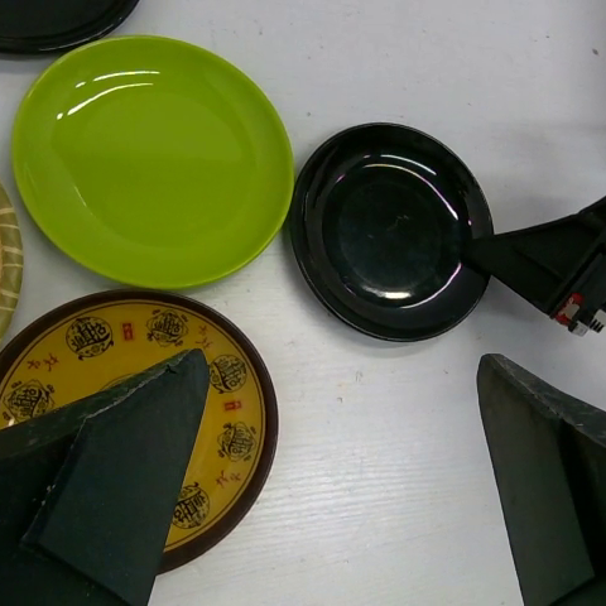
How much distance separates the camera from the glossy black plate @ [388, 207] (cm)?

It's about 34.6 cm away.

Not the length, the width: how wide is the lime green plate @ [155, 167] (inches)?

Best guess: 5.9 in.

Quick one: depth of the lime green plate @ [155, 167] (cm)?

I'd say 29.2 cm.

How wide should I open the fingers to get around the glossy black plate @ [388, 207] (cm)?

About 14.8 cm, judging by the image.

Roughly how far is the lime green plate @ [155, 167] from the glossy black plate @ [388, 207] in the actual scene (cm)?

Approximately 15.1 cm.

